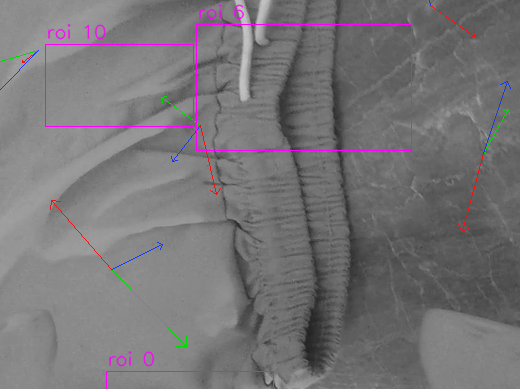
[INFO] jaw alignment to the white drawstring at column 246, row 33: right 0.4 cm, then up 6.3 cm
